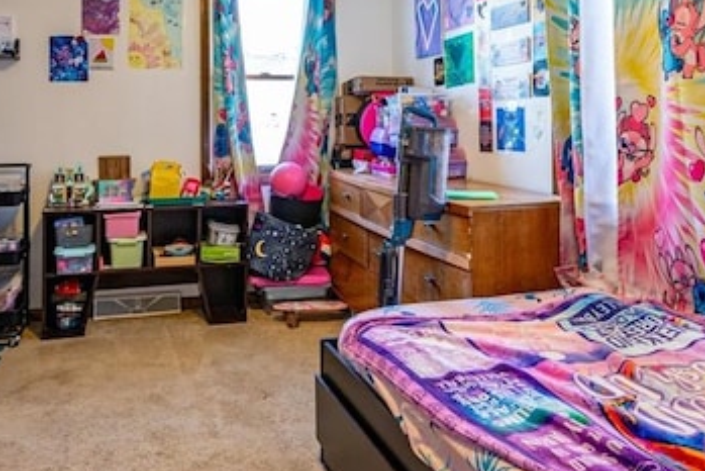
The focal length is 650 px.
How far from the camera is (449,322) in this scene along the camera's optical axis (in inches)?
78.6

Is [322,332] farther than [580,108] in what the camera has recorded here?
Yes

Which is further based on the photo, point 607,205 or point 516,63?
point 516,63

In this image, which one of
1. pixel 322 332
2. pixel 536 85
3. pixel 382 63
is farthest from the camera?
pixel 382 63

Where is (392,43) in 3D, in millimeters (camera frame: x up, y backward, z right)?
(1297, -4317, 272)

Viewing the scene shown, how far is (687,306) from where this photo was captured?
2.11m

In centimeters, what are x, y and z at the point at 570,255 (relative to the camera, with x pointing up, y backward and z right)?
(-7, -253, 84)

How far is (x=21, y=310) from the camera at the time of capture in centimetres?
362

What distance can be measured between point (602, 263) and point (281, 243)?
79.1 inches

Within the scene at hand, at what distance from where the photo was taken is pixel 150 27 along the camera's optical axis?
3.86 metres

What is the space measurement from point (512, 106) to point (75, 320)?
255cm

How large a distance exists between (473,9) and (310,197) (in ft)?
4.86

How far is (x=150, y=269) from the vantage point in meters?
3.78

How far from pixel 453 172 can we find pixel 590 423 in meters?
2.13

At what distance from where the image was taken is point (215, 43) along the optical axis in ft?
12.7

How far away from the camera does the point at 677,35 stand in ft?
6.58

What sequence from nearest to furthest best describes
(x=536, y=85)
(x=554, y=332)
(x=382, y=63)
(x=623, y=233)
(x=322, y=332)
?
(x=554, y=332) < (x=623, y=233) < (x=536, y=85) < (x=322, y=332) < (x=382, y=63)

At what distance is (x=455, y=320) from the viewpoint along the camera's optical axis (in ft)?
6.61

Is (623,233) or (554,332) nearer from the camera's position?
(554,332)

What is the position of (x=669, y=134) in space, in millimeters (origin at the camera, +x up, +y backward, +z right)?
(326, -2082, 1012)

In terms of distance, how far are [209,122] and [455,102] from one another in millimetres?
1521

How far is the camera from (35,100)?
3741mm

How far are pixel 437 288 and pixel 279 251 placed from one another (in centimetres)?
139
